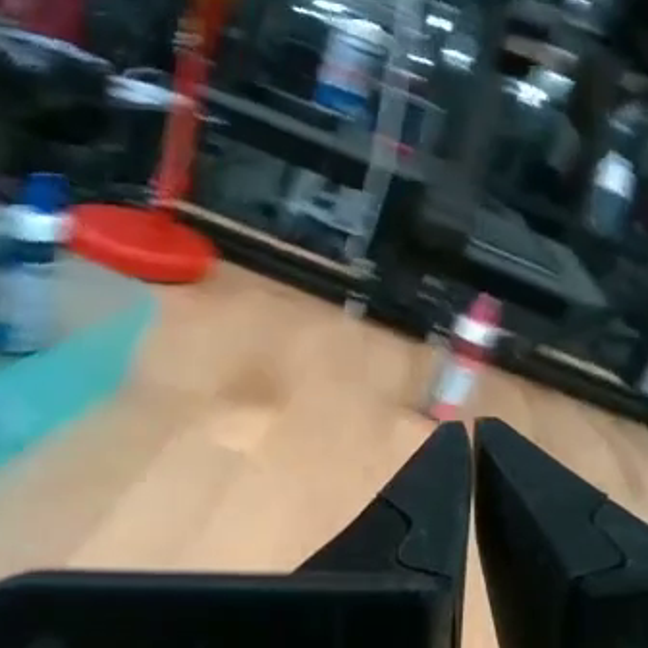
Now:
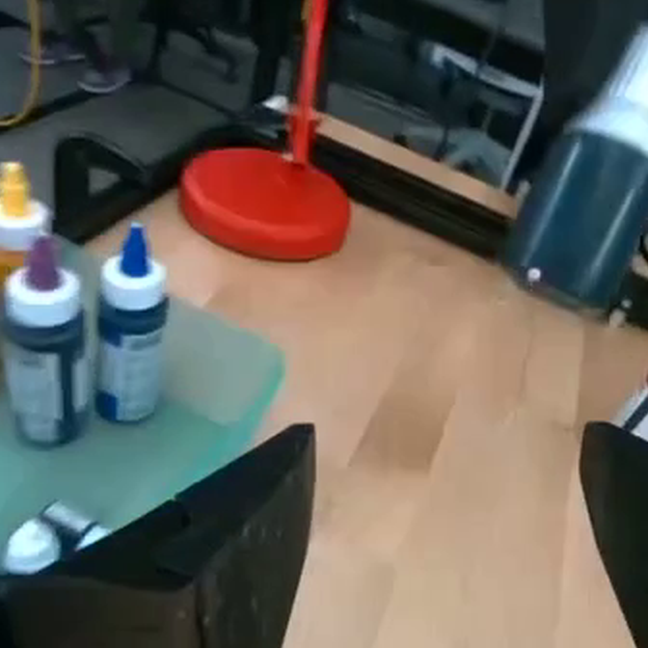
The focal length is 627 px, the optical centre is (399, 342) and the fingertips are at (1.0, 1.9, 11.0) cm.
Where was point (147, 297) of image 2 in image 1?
[45, 232]
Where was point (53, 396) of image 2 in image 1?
out of view
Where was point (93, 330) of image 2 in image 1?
out of view
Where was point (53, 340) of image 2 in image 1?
out of view
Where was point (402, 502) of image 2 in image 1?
[253, 422]
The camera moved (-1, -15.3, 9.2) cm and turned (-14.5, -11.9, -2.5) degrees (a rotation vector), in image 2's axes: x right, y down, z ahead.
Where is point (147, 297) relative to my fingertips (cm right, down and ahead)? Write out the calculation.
Same point in image 1: (45, 232)
Lens distortion: small
Without the rotation = (45, 232) rotated by (14.5, 11.9, 2.5) degrees = (189, 62)
Shift in y = 62 − 297 = -235 px
Pixels from centre = 62 − 342 = -280 px
Depth = (focal length × move down − pixels from centre × move ahead) ÷ shift = (627 × (-15.3) − (-280) × 9.2) ÷ (-235) = (-9593.1 − (-2576)) ÷ (-235) = -7017.1 ÷ (-235) = 29.9 cm
Right of the camera = (x − centre x) × depth ÷ focal length = (147 − 399) × 29.9 ÷ 627 = -12.0 cm
Down from the camera = (y − centre y) × depth ÷ focal length = (297 − 342) × 29.9 ÷ 627 = -2.1 cm
From the fingertips = (right, down, depth) − fingertips = (-12.0, -2.1, 29.9) − (1.0, 1.9, 11.0) = (-13.0, -4.0, 18.9) cm
Between the fingers? no
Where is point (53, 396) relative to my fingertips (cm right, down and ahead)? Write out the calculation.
Same point in image 1: out of view, so can't triangulate
Depth ≈ 29.8 cm
Right of the camera ≈ -16.6 cm
Down from the camera ≈ 2.6 cm
From the fingertips = (right, down, depth) − fingertips = (-16.6, 2.6, 29.8) − (1.0, 1.9, 11.0) = (-17.6, 0.7, 18.8) cm
Between the fingers? no
